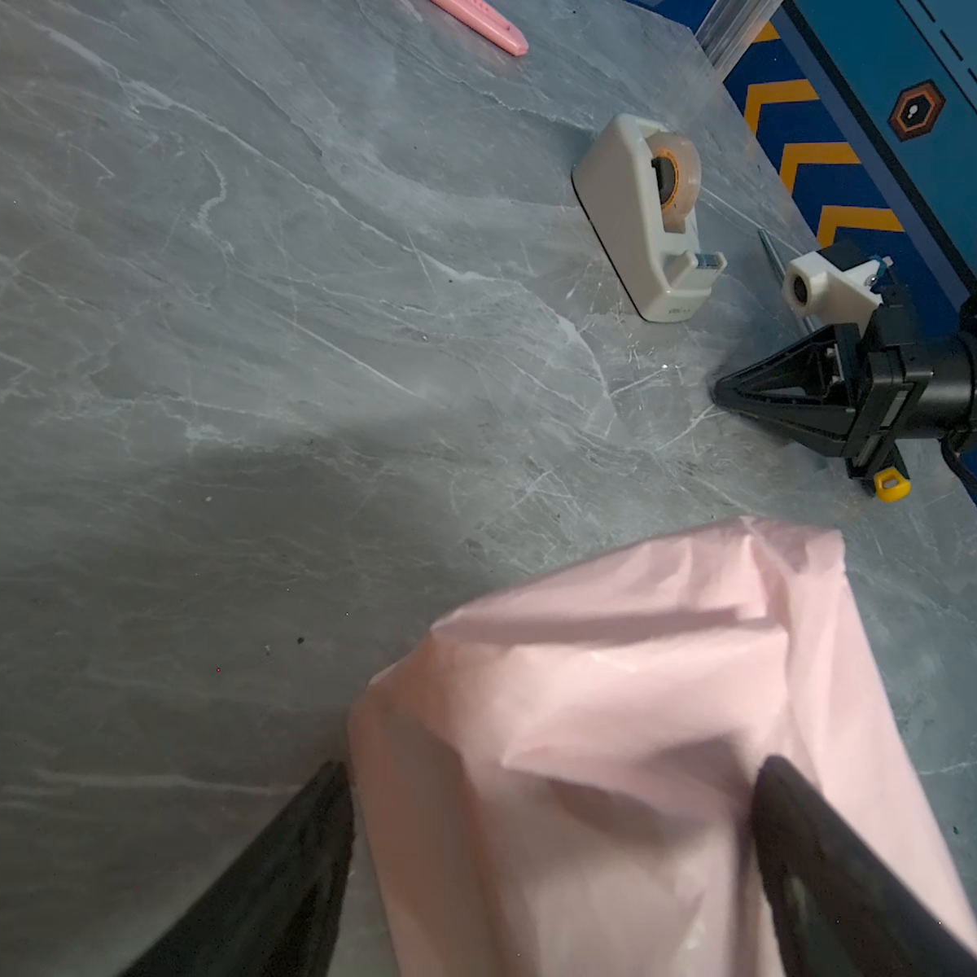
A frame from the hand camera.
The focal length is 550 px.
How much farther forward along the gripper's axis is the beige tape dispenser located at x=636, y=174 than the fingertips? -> 0.315 meters
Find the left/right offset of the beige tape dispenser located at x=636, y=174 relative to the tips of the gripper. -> right 0.055 meters
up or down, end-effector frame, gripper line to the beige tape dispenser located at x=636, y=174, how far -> up 0.093 meters
